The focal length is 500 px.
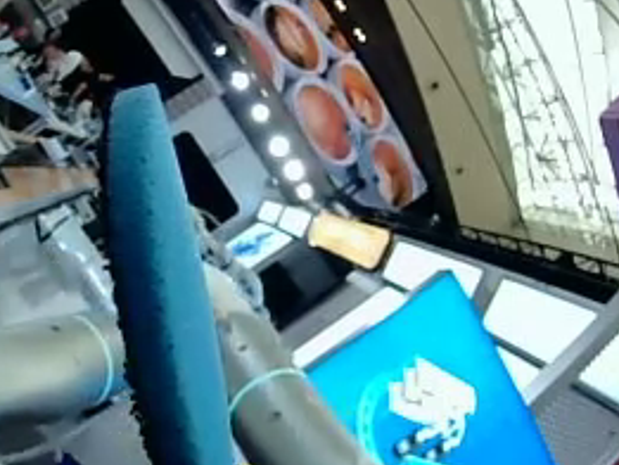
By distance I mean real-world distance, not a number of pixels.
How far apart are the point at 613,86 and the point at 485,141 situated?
1919mm

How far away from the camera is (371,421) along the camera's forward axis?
4.470ft

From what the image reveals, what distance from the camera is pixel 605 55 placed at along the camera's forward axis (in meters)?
4.475

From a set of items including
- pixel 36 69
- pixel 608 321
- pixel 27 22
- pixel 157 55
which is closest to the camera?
pixel 608 321

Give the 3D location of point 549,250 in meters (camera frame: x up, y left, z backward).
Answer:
(-0.146, -2.674, -5.129)

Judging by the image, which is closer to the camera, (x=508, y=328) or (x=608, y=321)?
(x=608, y=321)

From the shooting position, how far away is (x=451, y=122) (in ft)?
20.194

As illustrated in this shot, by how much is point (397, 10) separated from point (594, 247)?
11.631 ft

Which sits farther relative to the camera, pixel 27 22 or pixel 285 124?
pixel 285 124

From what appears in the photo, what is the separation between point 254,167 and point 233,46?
1.735m

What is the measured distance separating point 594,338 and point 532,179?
14.580 feet

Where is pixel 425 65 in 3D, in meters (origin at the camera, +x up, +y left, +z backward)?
(2.078, -1.491, -5.926)

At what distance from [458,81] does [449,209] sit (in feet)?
5.911

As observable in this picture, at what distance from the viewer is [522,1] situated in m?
5.025

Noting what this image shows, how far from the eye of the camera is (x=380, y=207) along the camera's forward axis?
22.605 ft

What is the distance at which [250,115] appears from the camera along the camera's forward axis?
680.3 centimetres

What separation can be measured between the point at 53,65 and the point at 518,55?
5104 mm

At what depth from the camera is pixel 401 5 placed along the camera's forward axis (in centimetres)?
569.7

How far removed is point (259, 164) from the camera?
695.2 cm

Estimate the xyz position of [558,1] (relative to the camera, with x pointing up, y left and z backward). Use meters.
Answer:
(2.547, -2.818, -4.627)

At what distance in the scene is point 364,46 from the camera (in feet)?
21.883

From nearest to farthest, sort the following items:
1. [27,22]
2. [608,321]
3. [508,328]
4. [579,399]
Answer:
[608,321] → [579,399] → [508,328] → [27,22]

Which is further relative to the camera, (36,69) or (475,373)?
(36,69)
